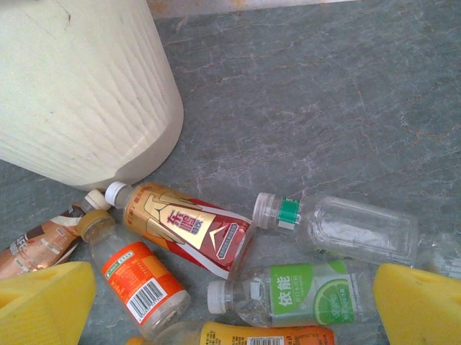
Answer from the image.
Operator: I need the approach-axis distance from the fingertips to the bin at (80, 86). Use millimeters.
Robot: 159 millimeters
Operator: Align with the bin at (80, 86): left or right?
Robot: Left
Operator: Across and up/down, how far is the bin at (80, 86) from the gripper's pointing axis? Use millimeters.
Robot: Left: 122 millimeters / up: 35 millimeters
